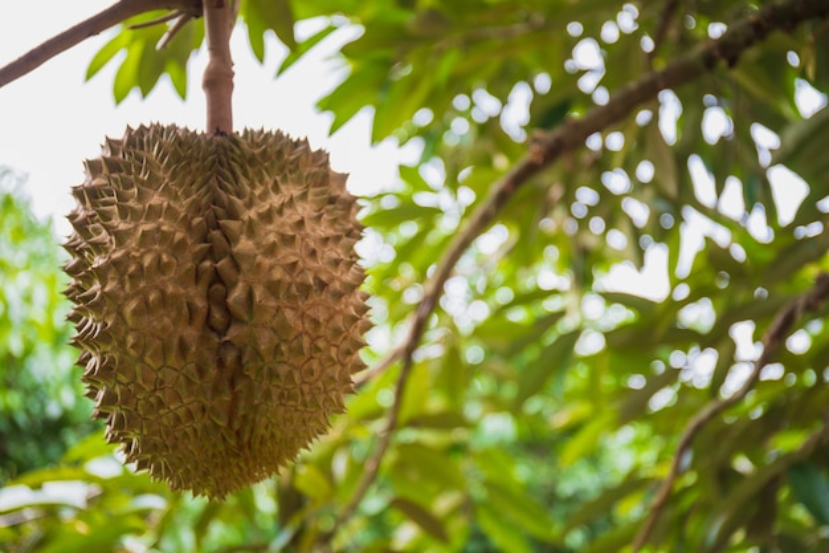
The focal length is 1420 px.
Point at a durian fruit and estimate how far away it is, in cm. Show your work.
Pixel: (213, 301)
Edge pixels: (203, 134), (227, 492)
Size in pixels = sqrt((227 - 203)**2 + (492 - 134)**2) = 359 px
Real size ~ 24.3 cm
Distance from the camera = focal length * real size / size in pixels = 1420 * 24.3 / 359 = 96.1 cm
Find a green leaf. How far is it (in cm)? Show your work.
Pixel: (546, 366)
Edge pixels: (514, 407), (578, 332)
Size in pixels = sqrt((578 - 514)**2 + (407 - 332)**2) = 99 px
Real size ~ 10.8 cm
Distance from the camera = focal length * real size / size in pixels = 1420 * 10.8 / 99 = 154.9 cm
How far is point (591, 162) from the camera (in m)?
1.634
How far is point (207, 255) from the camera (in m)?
0.974
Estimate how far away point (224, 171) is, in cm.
98.8
